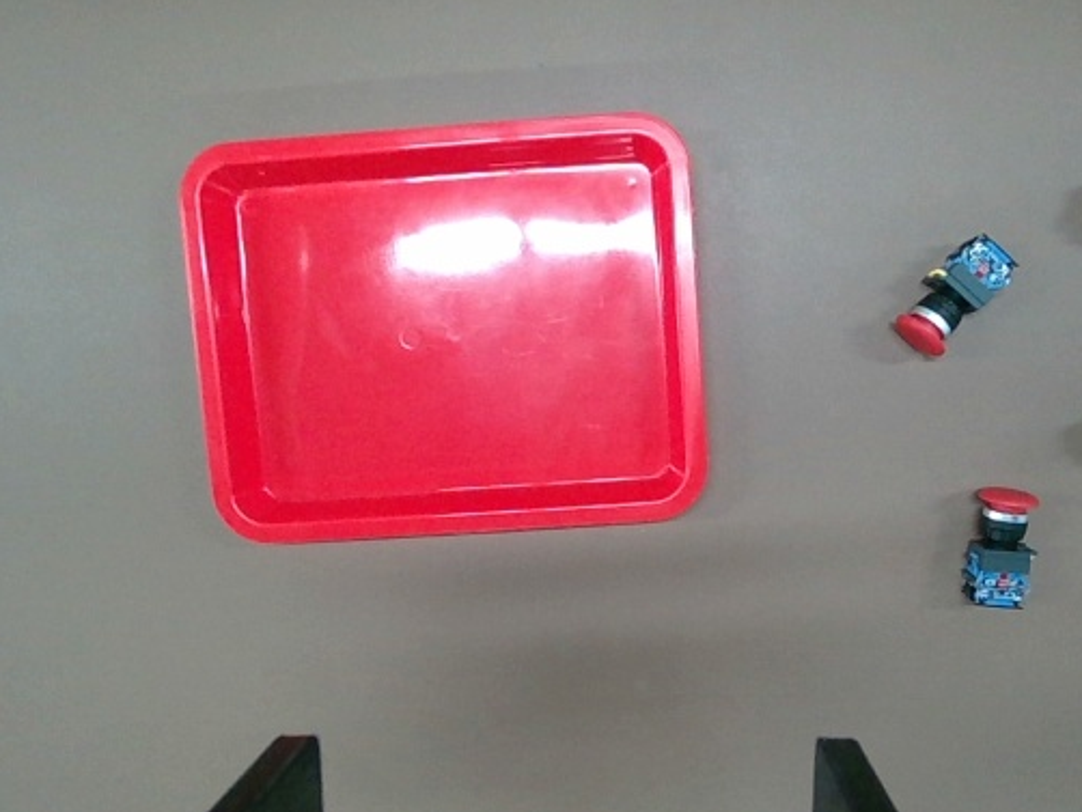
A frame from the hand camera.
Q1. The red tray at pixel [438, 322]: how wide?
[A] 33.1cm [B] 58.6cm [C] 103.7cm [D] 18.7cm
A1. [A]

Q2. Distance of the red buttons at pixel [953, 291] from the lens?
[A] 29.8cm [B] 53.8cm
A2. [B]

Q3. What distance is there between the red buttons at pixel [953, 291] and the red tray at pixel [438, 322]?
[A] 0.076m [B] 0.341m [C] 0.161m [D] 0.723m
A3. [B]

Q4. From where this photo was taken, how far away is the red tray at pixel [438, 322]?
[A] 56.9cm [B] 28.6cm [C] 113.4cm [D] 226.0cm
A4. [A]

